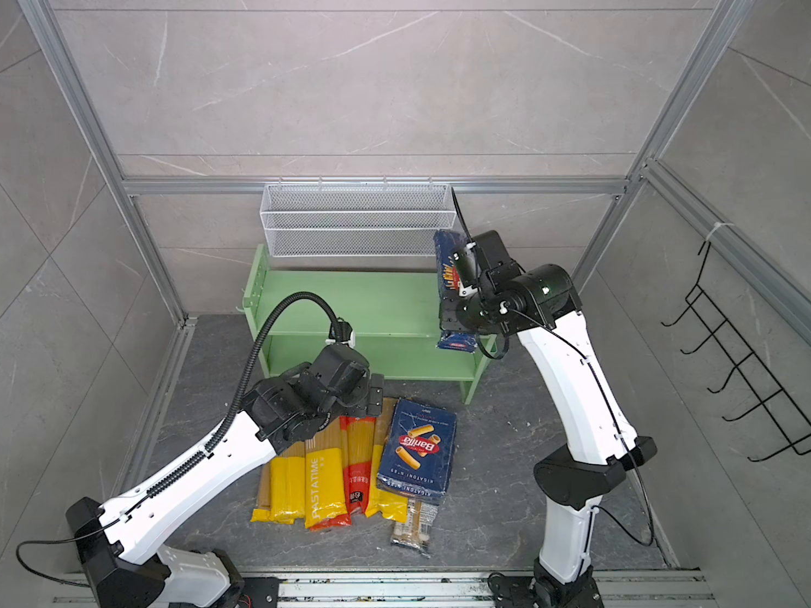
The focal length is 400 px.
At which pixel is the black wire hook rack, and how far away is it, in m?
(803, 438), 0.593 m
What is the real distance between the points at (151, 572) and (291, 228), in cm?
74.5
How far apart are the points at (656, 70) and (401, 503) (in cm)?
99.4
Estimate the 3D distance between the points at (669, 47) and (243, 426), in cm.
101.9
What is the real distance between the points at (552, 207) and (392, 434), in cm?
69.4
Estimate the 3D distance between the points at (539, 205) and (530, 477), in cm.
65.8
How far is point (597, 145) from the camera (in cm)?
88.0
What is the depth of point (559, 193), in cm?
96.8
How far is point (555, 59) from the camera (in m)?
0.751
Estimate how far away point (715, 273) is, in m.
0.753
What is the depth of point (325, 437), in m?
0.911
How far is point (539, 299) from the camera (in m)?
0.457
